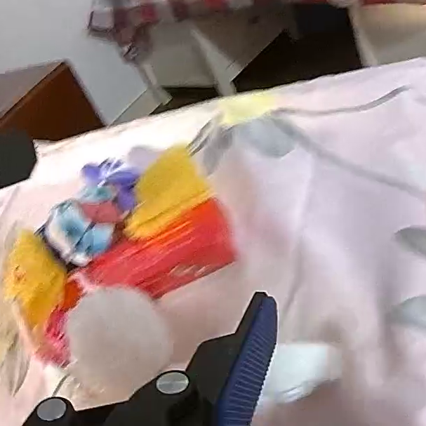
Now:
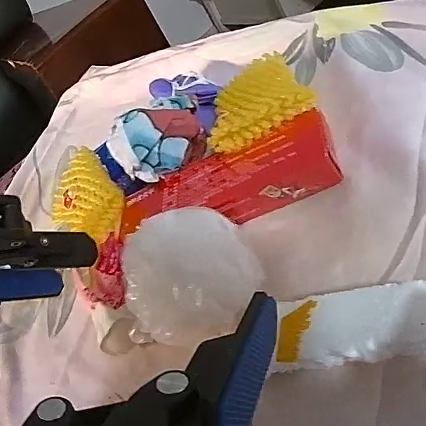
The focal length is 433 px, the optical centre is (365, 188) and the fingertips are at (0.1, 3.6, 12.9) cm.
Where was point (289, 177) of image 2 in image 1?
[193, 258]
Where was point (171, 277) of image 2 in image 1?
[104, 342]
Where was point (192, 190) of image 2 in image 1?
[117, 270]
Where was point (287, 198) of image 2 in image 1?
[192, 276]
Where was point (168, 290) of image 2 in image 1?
[102, 353]
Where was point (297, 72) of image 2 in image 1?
[202, 161]
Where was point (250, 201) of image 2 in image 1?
[163, 278]
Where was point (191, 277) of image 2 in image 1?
[119, 343]
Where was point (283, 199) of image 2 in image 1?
[189, 276]
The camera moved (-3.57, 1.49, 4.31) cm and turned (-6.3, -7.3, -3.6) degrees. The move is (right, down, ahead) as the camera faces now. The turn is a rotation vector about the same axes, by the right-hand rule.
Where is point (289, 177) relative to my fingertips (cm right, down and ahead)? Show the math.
Same point in image 1: (193, 258)
Lens distortion: too large to triangulate
Depth ≈ 21.1 cm
Right of the camera = (x − centre x) × depth / focal length = (289 − 365) × 21.1 / 433 = -3.7 cm
Down from the camera = (y − centre y) × depth / focal length = (177 − 188) × 21.1 / 433 = -0.5 cm
Offset = (right, down, depth) − fingertips = (-3.7, -0.5, 21.1) − (0.1, 3.6, 12.9) = (-3.8, -4.1, 8.2) cm
Is that point where the fingertips would close? no
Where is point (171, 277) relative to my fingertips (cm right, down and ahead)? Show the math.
Same point in image 1: (104, 342)
Lens distortion: too large to triangulate
Depth ≈ 16.2 cm
Right of the camera ≈ -8.0 cm
Down from the camera ≈ 3.6 cm
Offset = (right, down, depth) − fingertips = (-8.0, 3.6, 16.2) − (0.1, 3.6, 12.9) = (-8.1, 0.0, 3.3) cm
Is that point where the fingertips would close? no
